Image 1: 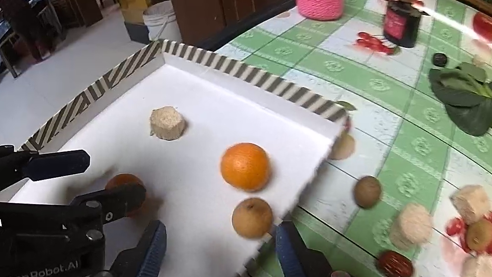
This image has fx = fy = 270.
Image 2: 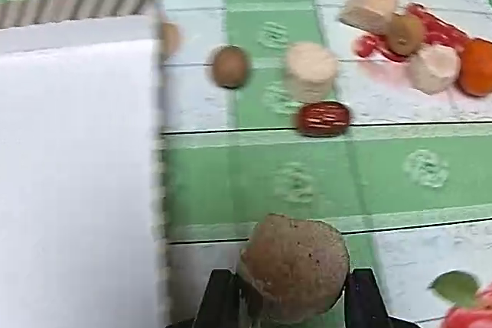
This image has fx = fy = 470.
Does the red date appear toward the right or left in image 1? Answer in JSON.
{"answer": "right"}
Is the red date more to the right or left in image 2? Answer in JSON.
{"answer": "right"}
